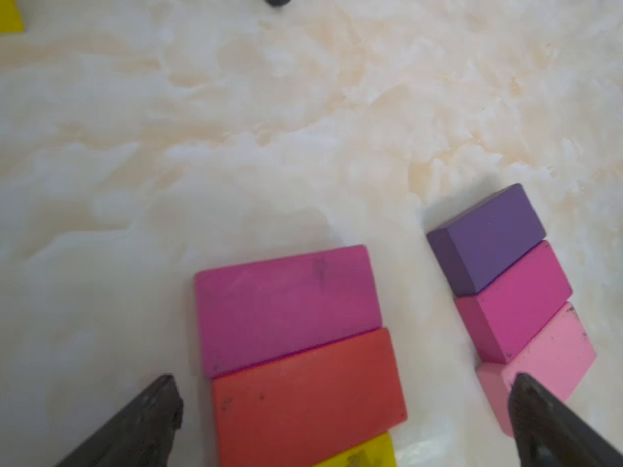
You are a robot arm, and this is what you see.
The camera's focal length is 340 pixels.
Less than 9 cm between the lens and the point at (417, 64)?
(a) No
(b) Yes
(a)
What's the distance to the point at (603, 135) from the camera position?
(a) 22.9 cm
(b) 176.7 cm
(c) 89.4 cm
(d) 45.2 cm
(a)
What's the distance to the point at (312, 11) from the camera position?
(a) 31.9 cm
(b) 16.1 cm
(b)
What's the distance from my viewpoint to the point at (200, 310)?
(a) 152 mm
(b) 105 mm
(b)
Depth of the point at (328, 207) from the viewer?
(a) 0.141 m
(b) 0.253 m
(a)
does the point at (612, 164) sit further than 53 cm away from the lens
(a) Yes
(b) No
(b)
